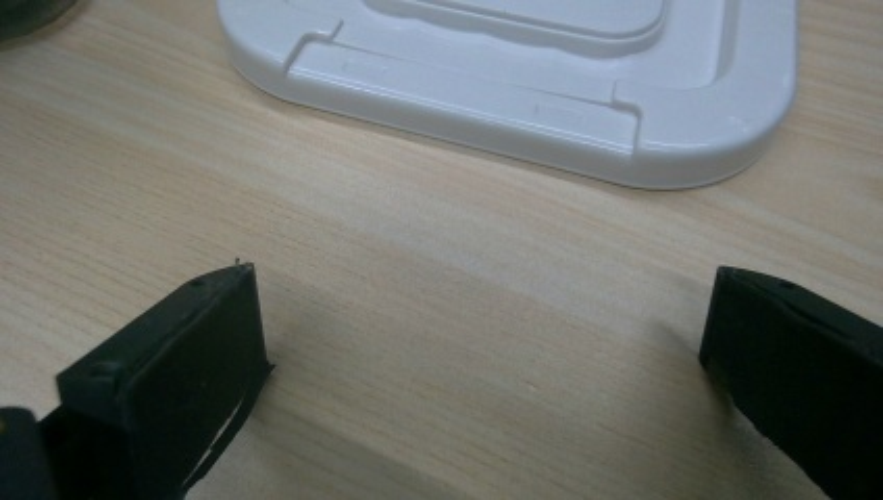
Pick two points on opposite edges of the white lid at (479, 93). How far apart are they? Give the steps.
Physical size ~ 13.9 cm
Opposite edges: (269, 93), (792, 93)
Apparent size = 792 - 269 = 523 px
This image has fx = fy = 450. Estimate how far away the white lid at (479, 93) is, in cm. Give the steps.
Depth = focal length * physical size / apparent size = 450 * 13.9 / 523 = 12.0 cm
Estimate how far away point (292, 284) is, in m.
0.105
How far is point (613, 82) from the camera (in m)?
0.118
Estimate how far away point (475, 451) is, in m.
0.088
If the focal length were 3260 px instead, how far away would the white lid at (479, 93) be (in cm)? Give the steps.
Depth = focal length * physical size / apparent size = 3260 * 13.9 / 523 = 86.6 cm
